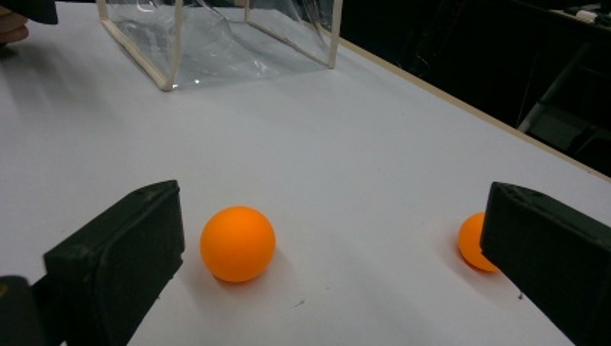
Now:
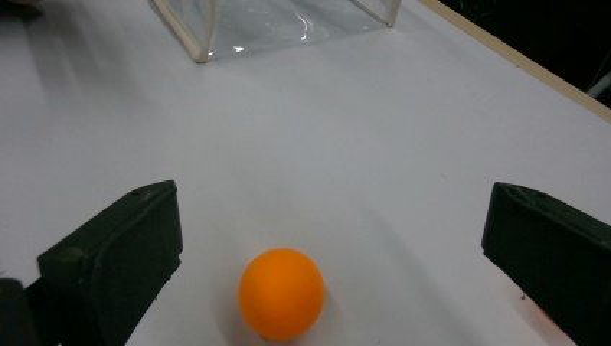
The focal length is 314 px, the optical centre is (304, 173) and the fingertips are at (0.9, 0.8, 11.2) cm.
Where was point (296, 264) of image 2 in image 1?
[252, 217]
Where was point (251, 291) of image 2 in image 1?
[211, 237]
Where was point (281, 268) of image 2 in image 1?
[238, 218]
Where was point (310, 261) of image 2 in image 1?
[264, 217]
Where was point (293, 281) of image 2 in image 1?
[249, 227]
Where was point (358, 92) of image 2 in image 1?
[305, 113]
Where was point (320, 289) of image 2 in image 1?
[272, 238]
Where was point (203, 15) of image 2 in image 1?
[170, 55]
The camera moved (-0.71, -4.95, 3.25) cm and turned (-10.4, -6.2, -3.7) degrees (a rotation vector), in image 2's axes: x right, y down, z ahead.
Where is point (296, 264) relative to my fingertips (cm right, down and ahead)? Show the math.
Match in image 1: (252, 217)
Lens distortion: small
With the camera's turn undone = (252, 217) rotated by (10.4, 6.2, 3.7) degrees = (286, 157)
Disparity in y = 157 - 264 = -107 px
Pixels from centre = 157 - 173 = -16 px
Depth = (focal length * move down - pixels from centre * move ahead) / disparity = (314 * (-4.95) - (-16) * 3.25) / (-107) = (-1554.3 - (-52)) / (-107) = -1502.3 / (-107) = 14.0 cm
Right of the camera = (x - centre x) * depth / focal length = (296 - 304) * 14.0 / 314 = -0.4 cm
Down from the camera = (y - centre y) * depth / focal length = (264 - 173) * 14.0 / 314 = 4.1 cm
Offset = (right, down, depth) - fingertips = (-0.4, 4.1, 14.0) - (0.9, 0.8, 11.2) = (-1.3, 3.3, 2.8) cm
If I closed now, would that point be between the fingertips? no
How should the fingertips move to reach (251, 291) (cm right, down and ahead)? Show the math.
Match in image 1: (211, 237)
Lens distortion: small
With the camera's turn undone = (211, 237) rotated by (10.4, 6.2, 3.7) degrees = (246, 173)
Disparity in y = 173 - 291 = -118 px
Pixels from centre = 173 - 173 = 0 px
Depth = (focal length * move down - pixels from centre * move ahead) / disparity = (314 * (-4.95) - 0 * 3.25) / (-118) = (-1554.3 - 0) / (-118) = -1554.3 / (-118) = 13.2 cm
Right of the camera = (x - centre x) * depth / focal length = (251 - 304) * 13.2 / 314 = -2.2 cm
Down from the camera = (y - centre y) * depth / focal length = (291 - 173) * 13.2 / 314 = 5.0 cm
Offset = (right, down, depth) - fingertips = (-2.2, 5.0, 13.2) - (0.9, 0.8, 11.2) = (-3.1, 4.2, 2.0) cm
If I closed now, would that point be between the fingertips? no
